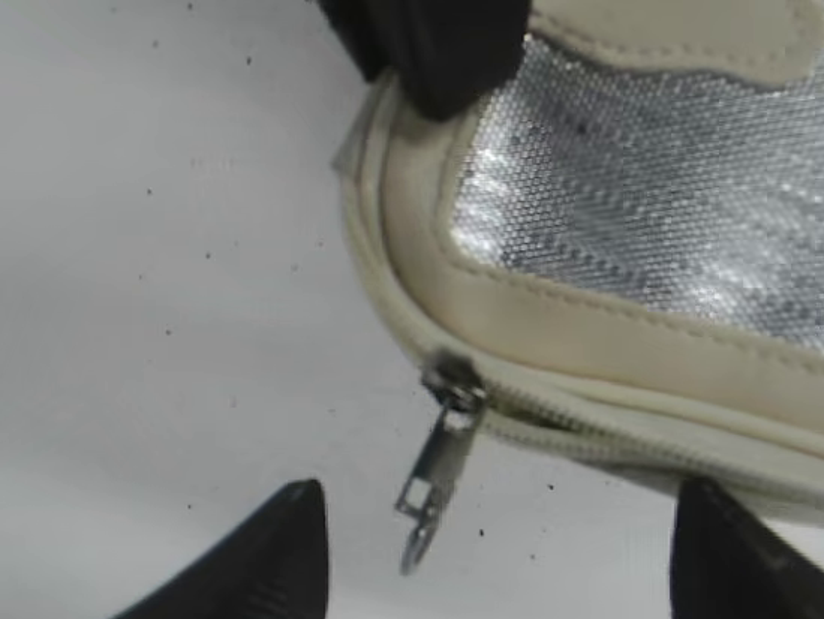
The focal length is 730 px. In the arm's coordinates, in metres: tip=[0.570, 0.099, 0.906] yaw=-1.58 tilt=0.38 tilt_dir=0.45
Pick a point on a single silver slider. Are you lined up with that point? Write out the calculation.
Single silver slider: pixel (453, 375)
Going straight down, the gripper lands at: (556, 417)
Gap right in the picture ≈ -0.005 m
Gap up in the picture ≈ 0.026 m
Picture right, in the arm's axes = (cos(yaw), sin(yaw)) = (cos(-1.58), sin(-1.58)) = (-0.009, -1.000)
Picture up, in the arm's axes = (-sin(yaw), cos(yaw)) = (1.000, -0.009)
Move = gap right × picture right + gap up × picture up = -0.005 × (-0.009, -1.000) + 0.026 × (1.000, -0.009) = (0.026, 0.005) m
New position = tip + move = (0.570, 0.099) + (0.026, 0.005) = (0.596, 0.104) m
Distance to move = √(0.026² + 0.005²) = 0.026 m
Lined up (within 0.02 m)? 0.026 ≥ 0.02, so no
